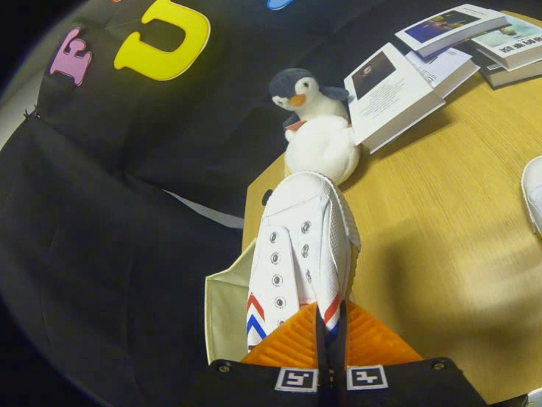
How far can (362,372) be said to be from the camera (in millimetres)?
60

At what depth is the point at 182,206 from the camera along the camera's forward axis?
1.052 metres

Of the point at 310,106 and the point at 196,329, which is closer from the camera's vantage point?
the point at 310,106

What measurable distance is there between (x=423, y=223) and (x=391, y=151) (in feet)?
0.549

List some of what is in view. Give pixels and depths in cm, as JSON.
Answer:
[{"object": "plush penguin", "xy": [317, 130], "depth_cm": 42.1}, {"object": "wooden table", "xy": [471, 229], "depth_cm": 22.0}, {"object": "white canvas shoe", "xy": [302, 245], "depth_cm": 14.6}, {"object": "cream-coloured storage box", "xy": [223, 302], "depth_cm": 39.5}]

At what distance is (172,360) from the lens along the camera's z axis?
67.9cm

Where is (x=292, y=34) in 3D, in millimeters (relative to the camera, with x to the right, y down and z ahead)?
(19, -542, 520)

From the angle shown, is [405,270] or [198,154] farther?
[198,154]

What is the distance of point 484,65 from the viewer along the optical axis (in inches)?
8.37

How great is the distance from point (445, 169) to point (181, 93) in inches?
31.19

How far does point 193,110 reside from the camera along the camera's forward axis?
2.480 feet

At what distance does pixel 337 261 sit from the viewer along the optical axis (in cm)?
12.9

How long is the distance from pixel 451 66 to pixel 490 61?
7.8 centimetres

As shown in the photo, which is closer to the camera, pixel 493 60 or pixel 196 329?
pixel 493 60

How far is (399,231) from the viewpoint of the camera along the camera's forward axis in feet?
1.043

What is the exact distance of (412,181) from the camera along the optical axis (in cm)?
32.4

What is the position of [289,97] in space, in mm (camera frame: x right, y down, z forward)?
(27, -246, 450)

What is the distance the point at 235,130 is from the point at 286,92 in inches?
15.97
